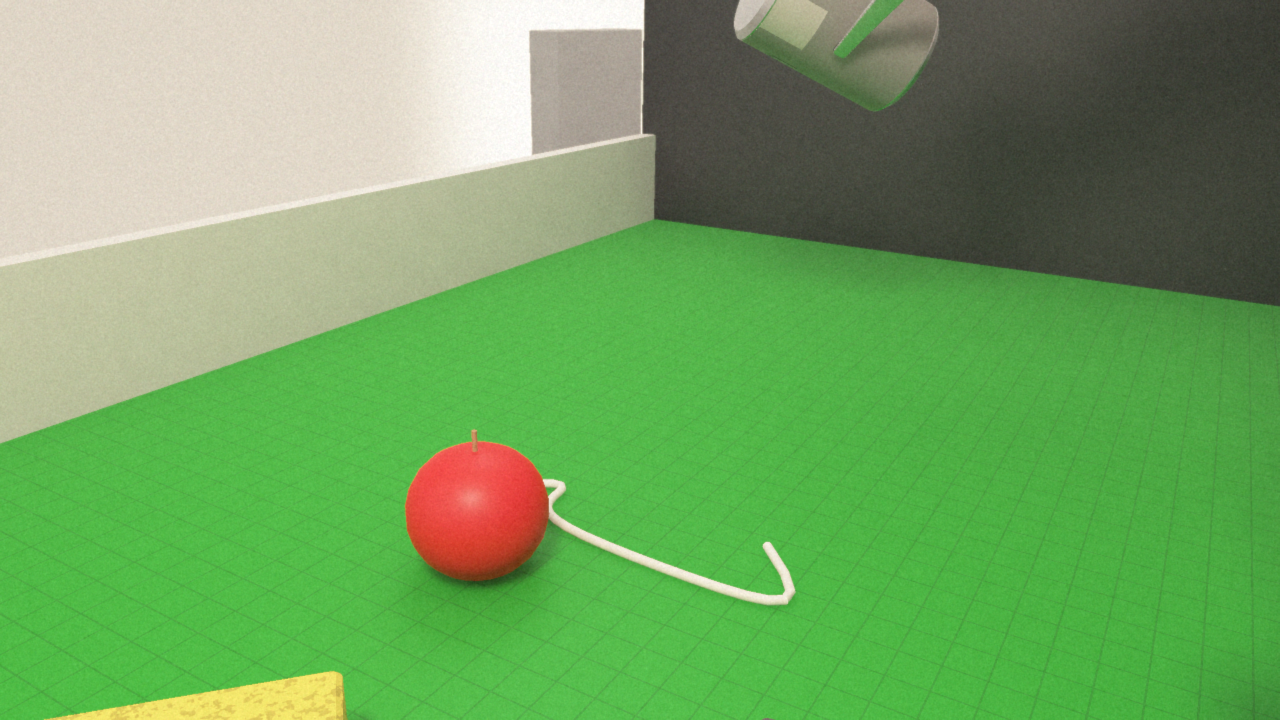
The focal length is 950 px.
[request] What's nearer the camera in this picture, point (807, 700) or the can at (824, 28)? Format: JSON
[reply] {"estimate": "point (807, 700)"}
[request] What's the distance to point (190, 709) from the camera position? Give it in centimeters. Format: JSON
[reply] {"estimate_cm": 30.9}
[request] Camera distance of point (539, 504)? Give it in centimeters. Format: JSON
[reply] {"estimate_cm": 44.0}
